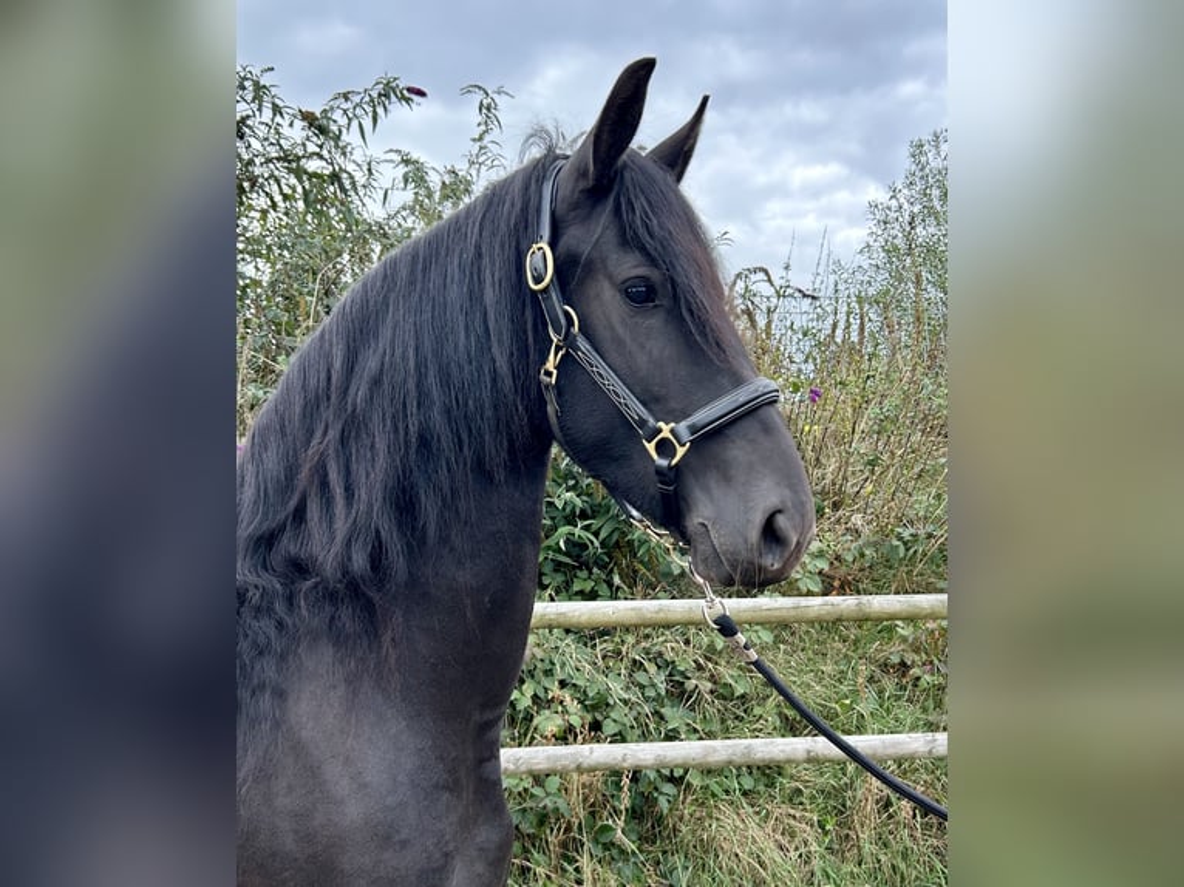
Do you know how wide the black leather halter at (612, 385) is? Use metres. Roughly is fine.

approx. 0.26 metres

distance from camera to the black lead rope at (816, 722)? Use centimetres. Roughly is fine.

approx. 150 centimetres

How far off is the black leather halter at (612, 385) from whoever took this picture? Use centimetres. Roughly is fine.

approx. 120 centimetres

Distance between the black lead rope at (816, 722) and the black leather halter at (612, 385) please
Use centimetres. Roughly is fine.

approx. 65 centimetres

